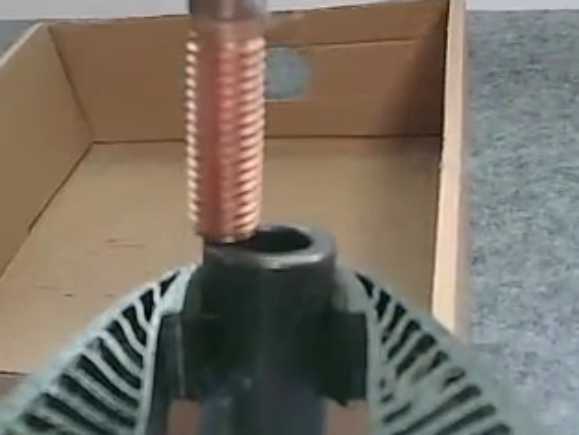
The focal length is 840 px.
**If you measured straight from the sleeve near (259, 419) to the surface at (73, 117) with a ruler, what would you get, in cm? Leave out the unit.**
29.5

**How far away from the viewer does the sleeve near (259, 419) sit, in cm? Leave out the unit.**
11.5

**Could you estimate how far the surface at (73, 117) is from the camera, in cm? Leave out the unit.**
38.6

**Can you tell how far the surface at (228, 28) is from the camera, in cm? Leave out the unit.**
9.6

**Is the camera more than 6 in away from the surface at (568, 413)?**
yes

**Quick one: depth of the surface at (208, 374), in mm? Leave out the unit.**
116

